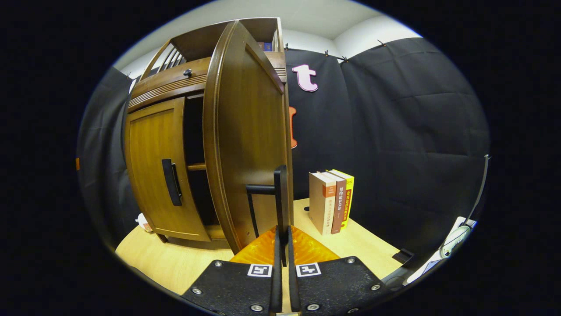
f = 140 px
**Question:** Figure out the depth difference between the surface at 368,121 and the closer surface at 328,258
A. 33.2 inches
B. 18.8 inches
**Answer:** A

**Question:** Is the camera more than 60 inches away from the surface at 323,62?
A. Yes
B. No
**Answer:** B

**Question:** Is the surface at 349,150 nearer than 90 inches to the camera or not?
A. Yes
B. No
**Answer:** A

**Question:** What's the camera depth reading for the surface at 344,71?
A. 40.1 inches
B. 57.7 inches
**Answer:** A

**Question:** Estimate, in the real 3D scene, the distance from the surface at 344,71 to the surface at 328,258.
A. 93.2 inches
B. 215.3 inches
C. 141.7 inches
D. 61.4 inches
**Answer:** D

**Question:** Guess how far the surface at 346,93 is from the lens.
A. 39.7 inches
B. 83.4 inches
**Answer:** A

